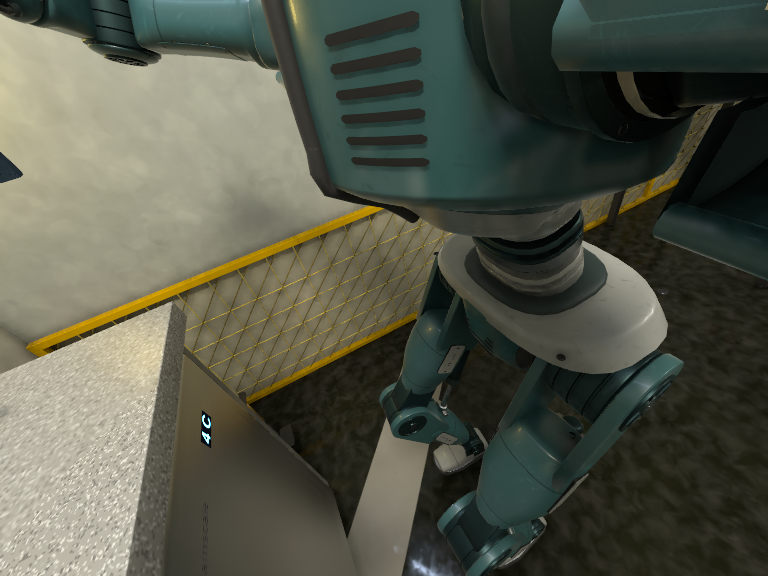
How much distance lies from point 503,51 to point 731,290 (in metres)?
1.91

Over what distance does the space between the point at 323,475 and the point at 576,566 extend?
2.633ft

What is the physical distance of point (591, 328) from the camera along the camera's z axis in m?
0.32

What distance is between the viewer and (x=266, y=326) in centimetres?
124.8

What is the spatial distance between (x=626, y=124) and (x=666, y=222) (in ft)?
0.13

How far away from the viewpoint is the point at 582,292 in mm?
346

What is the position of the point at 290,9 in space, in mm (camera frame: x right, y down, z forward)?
(-50, -149, 161)

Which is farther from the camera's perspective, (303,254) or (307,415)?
(307,415)

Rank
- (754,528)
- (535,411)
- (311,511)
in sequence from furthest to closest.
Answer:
(754,528) > (311,511) > (535,411)

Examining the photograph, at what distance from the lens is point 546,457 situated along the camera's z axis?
394 mm

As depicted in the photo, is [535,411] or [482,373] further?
[482,373]

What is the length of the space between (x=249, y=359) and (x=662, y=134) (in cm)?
141.5

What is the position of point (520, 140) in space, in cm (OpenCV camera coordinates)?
(6.4, -6.9, 14.1)

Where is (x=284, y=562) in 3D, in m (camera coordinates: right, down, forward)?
(-0.168, 0.465, 0.512)

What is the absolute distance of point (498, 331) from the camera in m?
0.39

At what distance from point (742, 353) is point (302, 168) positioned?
5.636 ft

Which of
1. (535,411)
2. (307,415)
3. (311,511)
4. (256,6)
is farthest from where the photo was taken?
(307,415)

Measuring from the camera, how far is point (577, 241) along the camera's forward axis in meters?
0.31

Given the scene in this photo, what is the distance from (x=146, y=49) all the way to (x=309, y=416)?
1.25 m

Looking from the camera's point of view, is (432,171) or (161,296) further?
(161,296)

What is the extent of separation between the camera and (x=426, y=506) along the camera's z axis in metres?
0.98

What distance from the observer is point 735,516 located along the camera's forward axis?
0.82 meters

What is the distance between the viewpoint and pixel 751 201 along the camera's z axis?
11.1 cm
